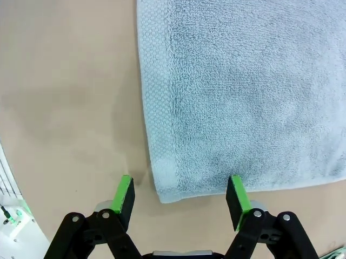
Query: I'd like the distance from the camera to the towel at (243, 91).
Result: 5.0 inches
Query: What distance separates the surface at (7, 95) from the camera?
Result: 5.0 inches
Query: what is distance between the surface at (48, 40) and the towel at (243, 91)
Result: 5.8 inches
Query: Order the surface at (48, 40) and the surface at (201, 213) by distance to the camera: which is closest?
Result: The surface at (48, 40)
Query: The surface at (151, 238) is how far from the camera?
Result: 7.3 inches
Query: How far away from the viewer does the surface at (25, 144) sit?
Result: 5.7 inches
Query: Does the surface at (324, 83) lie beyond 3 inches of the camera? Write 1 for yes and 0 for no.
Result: 1
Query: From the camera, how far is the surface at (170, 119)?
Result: 5.3 inches
